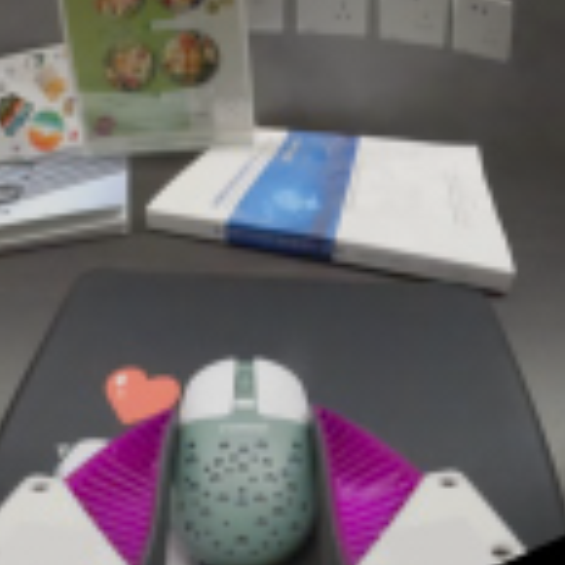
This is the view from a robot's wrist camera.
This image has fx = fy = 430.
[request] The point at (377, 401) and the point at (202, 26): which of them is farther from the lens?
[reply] The point at (202, 26) is farther.
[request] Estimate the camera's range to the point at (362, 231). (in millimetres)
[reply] Estimated at 318 millimetres.
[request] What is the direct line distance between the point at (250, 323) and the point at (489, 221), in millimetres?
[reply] I'd say 230 millimetres.
